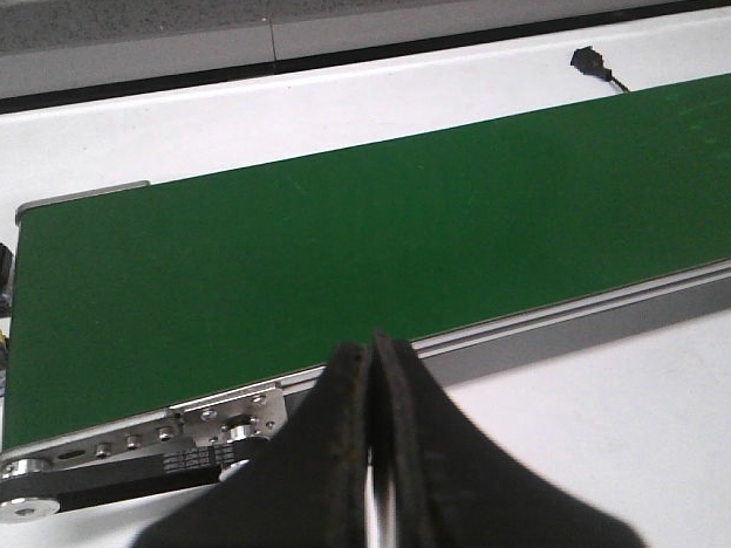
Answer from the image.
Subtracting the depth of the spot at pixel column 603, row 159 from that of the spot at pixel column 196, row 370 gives -85 mm.
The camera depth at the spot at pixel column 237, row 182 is 361 mm.
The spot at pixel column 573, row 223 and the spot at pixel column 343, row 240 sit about 139 mm from each other.
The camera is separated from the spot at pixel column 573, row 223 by 346 mm.
